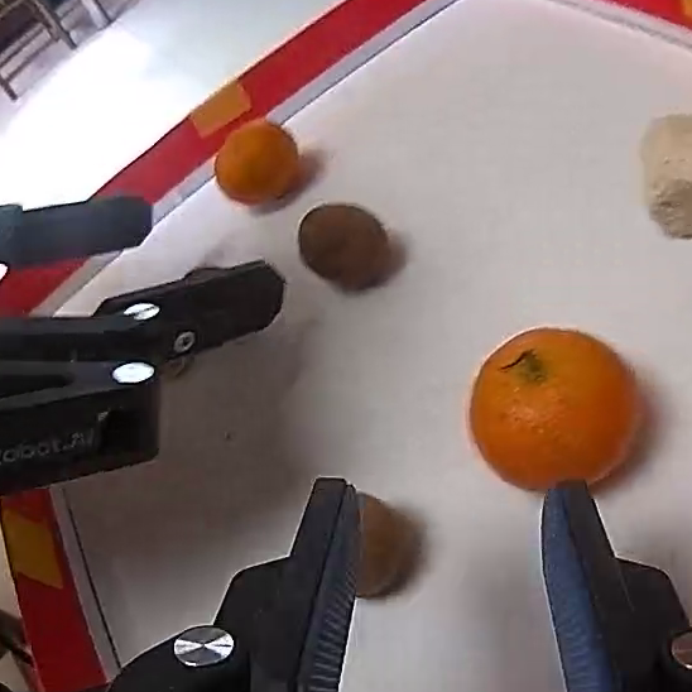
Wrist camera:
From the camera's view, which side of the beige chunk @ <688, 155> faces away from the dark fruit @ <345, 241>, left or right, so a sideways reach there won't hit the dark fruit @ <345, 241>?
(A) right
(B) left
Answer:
(A)
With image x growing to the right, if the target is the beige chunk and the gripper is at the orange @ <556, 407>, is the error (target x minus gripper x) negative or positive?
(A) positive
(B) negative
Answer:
(A)
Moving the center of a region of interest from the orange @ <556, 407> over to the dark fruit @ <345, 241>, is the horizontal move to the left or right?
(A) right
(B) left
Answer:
(B)
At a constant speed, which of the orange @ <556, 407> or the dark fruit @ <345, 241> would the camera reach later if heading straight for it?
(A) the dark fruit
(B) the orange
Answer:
(A)
